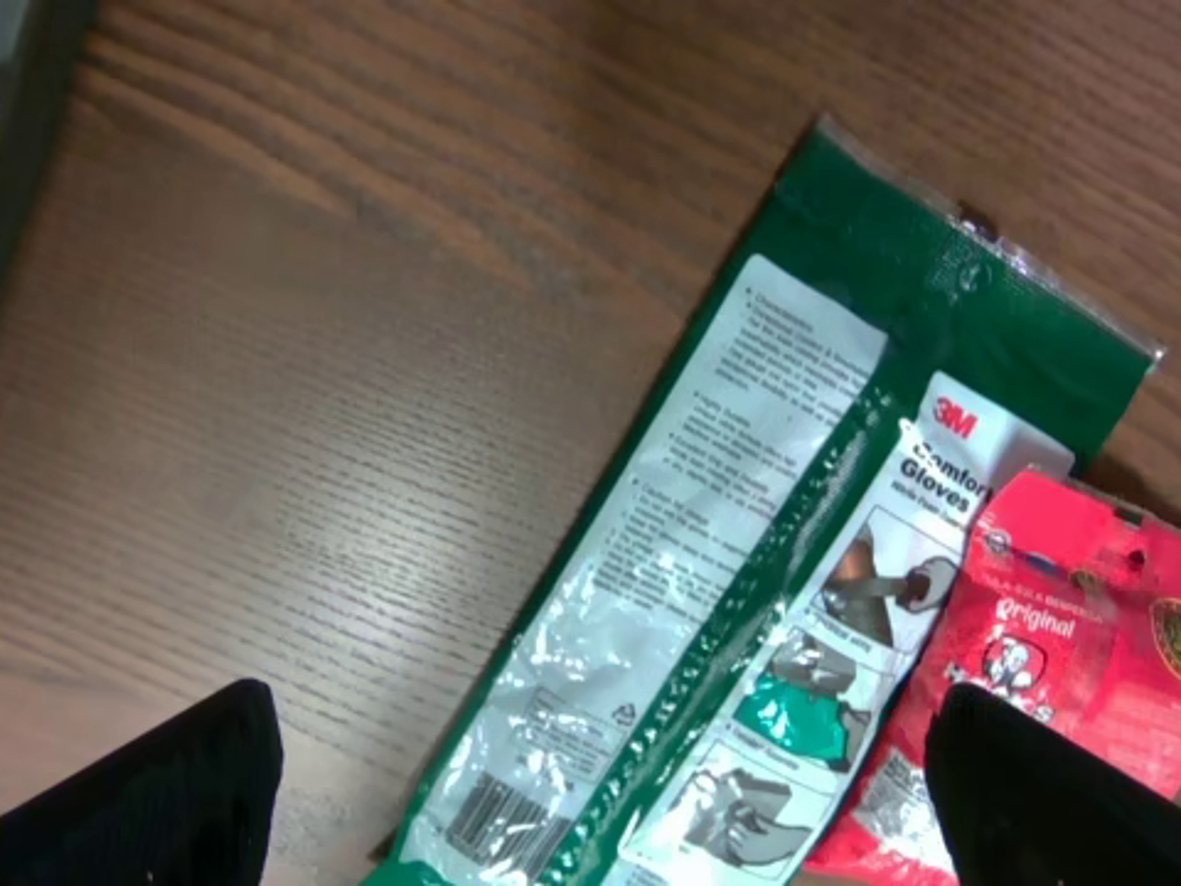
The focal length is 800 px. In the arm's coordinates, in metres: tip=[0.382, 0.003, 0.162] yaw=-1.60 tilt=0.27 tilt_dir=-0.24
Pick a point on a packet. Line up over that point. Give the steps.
Packet: pixel (891, 370)
Going straight down, the gripper lands at: (565, 447)
Offset right in the picture ~ 0.102 m
Offset up in the picture ~ 0.028 m
Picture right, in the arm's axes = (cos(yaw), sin(yaw)) = (cos(-1.60), sin(-1.60)) = (-0.029, -1.000)
Picture up, in the arm's axes = (-sin(yaw), cos(yaw)) = (1.000, -0.029)
Move = offset right * picture right + offset up * picture up = 0.102 * (-0.029, -1.000) + 0.028 * (1.000, -0.029) = (0.025, -0.103) m
Goal = tip + move = (0.382, 0.003) + (0.025, -0.103) = (0.407, -0.100) m
Length of the move = sqrt(0.025**2 + (-0.103)**2) = 0.106 m
Lined up before moving (within 0.02 m)? 0.106 >= 0.02, so no
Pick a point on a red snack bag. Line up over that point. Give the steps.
Red snack bag: pixel (1110, 618)
Going straight down, the gripper lands at: (565, 447)
Offset right in the picture ~ 0.171 m
Offset up in the picture ~ -0.048 m
Picture right, in the arm's axes = (cos(yaw), sin(yaw)) = (cos(-1.60), sin(-1.60)) = (-0.029, -1.000)
Picture up, in the arm's axes = (-sin(yaw), cos(yaw)) = (1.000, -0.029)
Move = offset right * picture right + offset up * picture up = 0.171 * (-0.029, -1.000) + (-0.048) * (1.000, -0.029) = (-0.053, -0.170) m
Goal = tip + move = (0.382, 0.003) + (-0.053, -0.170) = (0.329, -0.167) m
Length of the move = sqrt((-0.053)**2 + (-0.170)**2) = 0.178 m
Lined up before moving (within 0.02 m)? 0.178 >= 0.02, so no
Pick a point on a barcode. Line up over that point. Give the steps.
Barcode: pixel (503, 833)
Going straight down, the gripper lands at: (565, 447)
Offset right in the picture ~ -0.021 m
Offset up in the picture ~ -0.136 m
Picture right, in the arm's axes = (cos(yaw), sin(yaw)) = (cos(-1.60), sin(-1.60)) = (-0.029, -1.000)
Picture up, in the arm's axes = (-sin(yaw), cos(yaw)) = (1.000, -0.029)
Move = offset right * picture right + offset up * picture up = -0.021 * (-0.029, -1.000) + (-0.136) * (1.000, -0.029) = (-0.135, 0.025) m
Goal = tip + move = (0.382, 0.003) + (-0.135, 0.025) = (0.247, 0.028) m
Length of the move = sqrt((-0.135)**2 + 0.025**2) = 0.137 m
Lined up before moving (within 0.02 m)? 0.137 >= 0.02, so no
